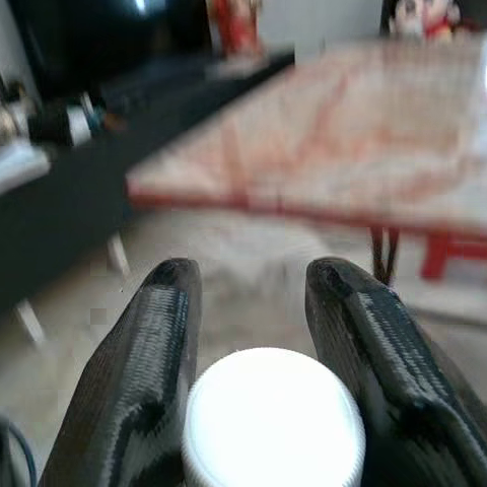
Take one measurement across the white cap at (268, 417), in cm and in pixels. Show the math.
Real size ≈ 2.6 cm
Opposite edges: (186, 417), (359, 417)
Size in pixels = 359 − 186 = 173 px
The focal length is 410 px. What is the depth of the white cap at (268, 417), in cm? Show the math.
Distance from the camera = focal length × real size / size in pixels = 410 × 2.6 / 173 = 6.2 cm
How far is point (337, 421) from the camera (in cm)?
6.1
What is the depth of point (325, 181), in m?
0.45
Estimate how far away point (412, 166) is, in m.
0.46
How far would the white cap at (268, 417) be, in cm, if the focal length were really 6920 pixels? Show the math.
Distance from the camera = focal length × real size / size in pixels = 6920 × 2.6 / 173 = 104.0 cm
